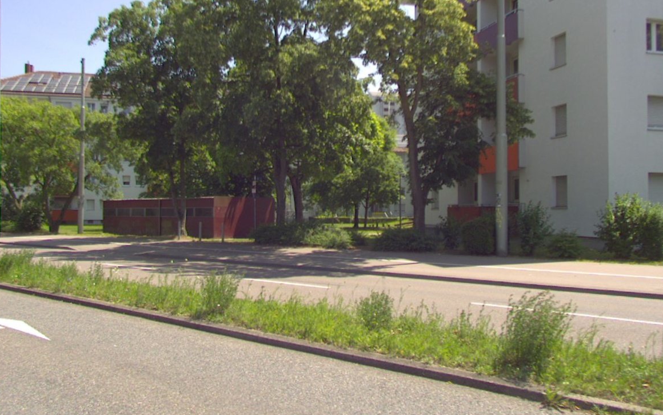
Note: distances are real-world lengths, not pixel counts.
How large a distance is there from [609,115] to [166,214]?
2380 centimetres

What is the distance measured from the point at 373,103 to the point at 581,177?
7.94 meters

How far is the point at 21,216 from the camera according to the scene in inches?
1472

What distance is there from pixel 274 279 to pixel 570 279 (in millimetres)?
6582

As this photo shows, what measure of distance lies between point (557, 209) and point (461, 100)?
241 inches

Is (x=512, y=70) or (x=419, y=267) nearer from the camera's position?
(x=419, y=267)

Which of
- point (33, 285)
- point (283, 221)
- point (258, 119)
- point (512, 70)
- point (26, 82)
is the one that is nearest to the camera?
point (33, 285)

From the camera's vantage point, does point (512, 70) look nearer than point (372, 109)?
No

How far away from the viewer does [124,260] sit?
20136 mm

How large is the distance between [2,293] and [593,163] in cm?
1879

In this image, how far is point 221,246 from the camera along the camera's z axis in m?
25.5

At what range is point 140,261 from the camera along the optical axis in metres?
19.9

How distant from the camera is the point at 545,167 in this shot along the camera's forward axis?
2309cm

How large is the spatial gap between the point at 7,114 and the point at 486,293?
3622 cm

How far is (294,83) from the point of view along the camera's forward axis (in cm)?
2112

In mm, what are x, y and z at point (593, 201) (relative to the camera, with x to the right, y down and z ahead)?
(9192, -223, 20683)

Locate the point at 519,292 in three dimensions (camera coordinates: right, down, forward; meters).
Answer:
(3.67, 1.60, 11.46)

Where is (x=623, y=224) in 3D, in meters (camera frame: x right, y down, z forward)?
(8.18, 0.44, 16.60)

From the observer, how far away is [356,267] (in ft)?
52.5

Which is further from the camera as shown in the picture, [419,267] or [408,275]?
[419,267]

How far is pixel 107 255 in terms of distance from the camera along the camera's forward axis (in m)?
22.6

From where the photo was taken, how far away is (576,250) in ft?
55.2

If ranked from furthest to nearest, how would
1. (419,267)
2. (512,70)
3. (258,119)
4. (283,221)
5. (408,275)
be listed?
(512,70), (283,221), (258,119), (419,267), (408,275)
